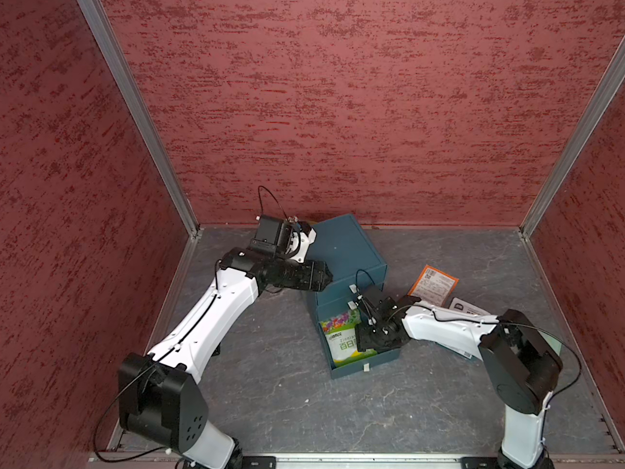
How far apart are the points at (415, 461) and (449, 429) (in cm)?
11.0
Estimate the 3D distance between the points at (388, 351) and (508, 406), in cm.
36.1
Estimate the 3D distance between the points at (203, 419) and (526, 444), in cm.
52.4
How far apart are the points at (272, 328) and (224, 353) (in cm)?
14.2
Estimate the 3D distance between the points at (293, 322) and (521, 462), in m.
0.62
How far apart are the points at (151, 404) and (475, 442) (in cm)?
69.2
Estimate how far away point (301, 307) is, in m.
1.04
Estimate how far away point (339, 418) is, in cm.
83.5
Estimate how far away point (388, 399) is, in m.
0.86
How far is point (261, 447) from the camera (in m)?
0.79
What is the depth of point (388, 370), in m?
0.91
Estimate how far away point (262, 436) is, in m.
0.81
